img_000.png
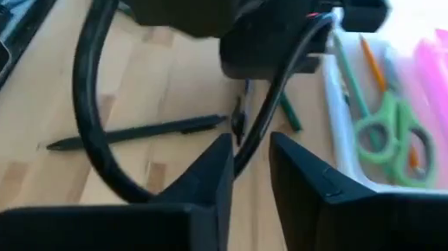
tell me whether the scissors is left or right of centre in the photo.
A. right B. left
A
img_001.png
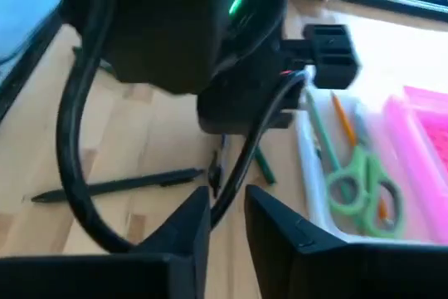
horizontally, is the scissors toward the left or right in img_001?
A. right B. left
A
